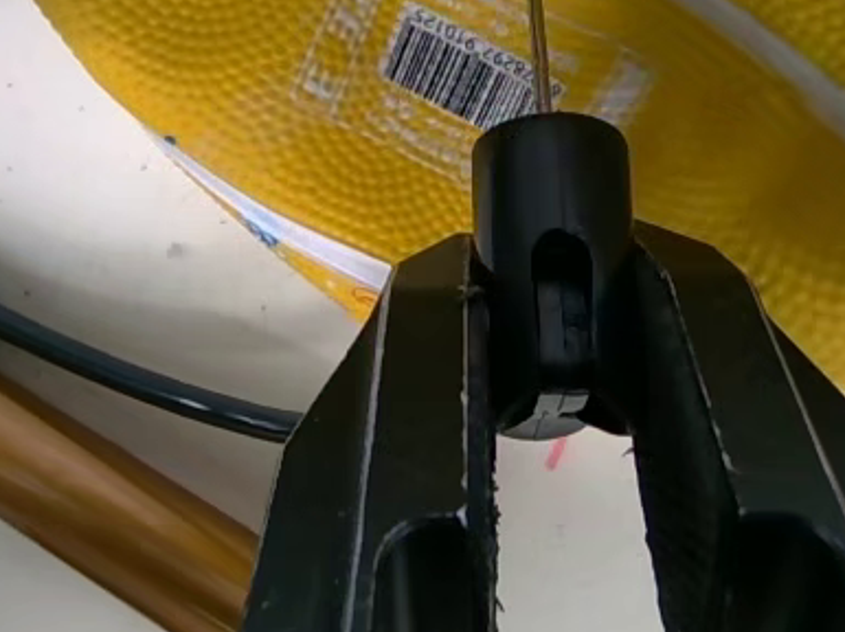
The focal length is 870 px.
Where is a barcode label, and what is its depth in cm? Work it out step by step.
Location: (444, 64)
Edges: (444, 108), (479, 39)
Size in the image = √((479 − 444)² + (108 − 39)²) = 77 px
True size ≈ 1.2 cm
Depth = focal length × true size / size in the image = 870 × 1.2 / 77 = 13.6 cm
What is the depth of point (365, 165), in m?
0.138
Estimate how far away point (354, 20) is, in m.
0.136
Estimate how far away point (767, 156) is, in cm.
11.6
